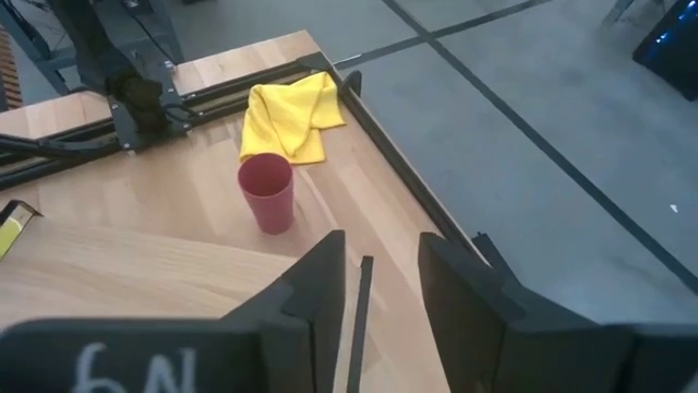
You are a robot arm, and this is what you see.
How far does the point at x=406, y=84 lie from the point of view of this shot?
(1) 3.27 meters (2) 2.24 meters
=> 2
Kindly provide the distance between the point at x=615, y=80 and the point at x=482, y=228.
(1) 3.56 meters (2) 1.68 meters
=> 2
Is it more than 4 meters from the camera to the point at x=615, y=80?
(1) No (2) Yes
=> 1
